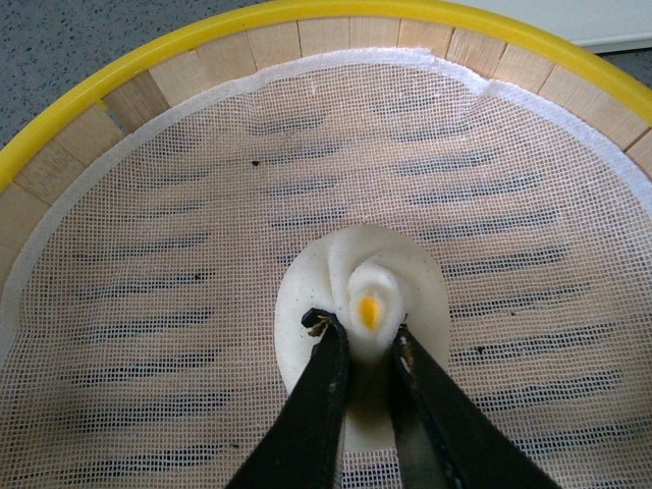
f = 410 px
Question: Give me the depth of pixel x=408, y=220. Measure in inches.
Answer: Around 5.6 inches.

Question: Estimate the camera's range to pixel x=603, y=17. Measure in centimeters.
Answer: Around 20.7 centimeters.

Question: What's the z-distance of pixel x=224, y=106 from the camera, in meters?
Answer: Around 0.150 meters.

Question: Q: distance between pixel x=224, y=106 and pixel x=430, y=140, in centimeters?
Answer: Around 7.7 centimeters.

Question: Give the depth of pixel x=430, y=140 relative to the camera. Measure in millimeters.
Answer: Around 151 millimeters.

